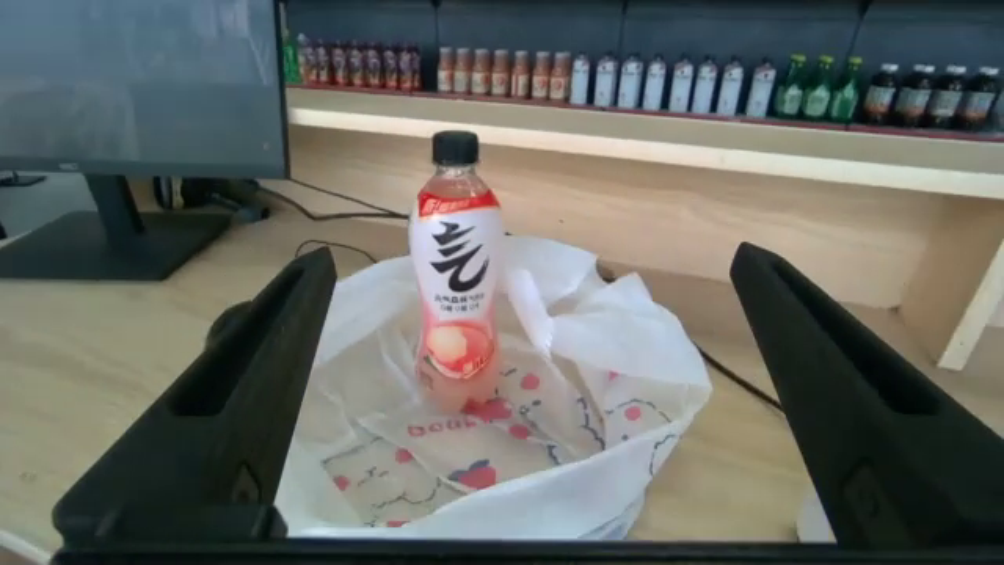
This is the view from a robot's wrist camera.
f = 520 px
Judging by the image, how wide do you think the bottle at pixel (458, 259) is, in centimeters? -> Approximately 5.6 cm.
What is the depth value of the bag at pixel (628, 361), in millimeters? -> It's 356 mm away.
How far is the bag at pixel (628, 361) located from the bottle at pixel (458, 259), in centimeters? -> Close to 13.7 cm.
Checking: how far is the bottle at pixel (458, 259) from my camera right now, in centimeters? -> Its depth is about 33.5 cm.
